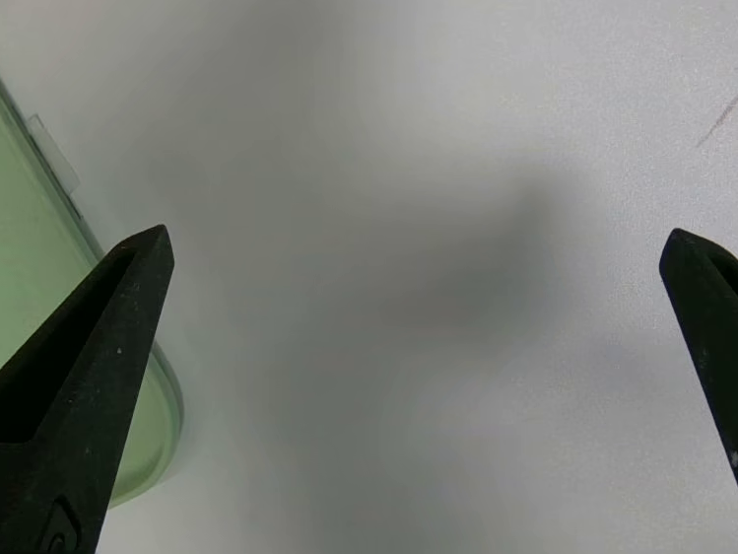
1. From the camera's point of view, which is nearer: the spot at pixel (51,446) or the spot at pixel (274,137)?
the spot at pixel (51,446)
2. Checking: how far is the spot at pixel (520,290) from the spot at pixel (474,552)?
9.4 centimeters
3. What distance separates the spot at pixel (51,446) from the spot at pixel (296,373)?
15.7 centimeters
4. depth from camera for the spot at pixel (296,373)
22.5 centimeters
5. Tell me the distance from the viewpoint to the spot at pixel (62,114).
22.9 centimeters
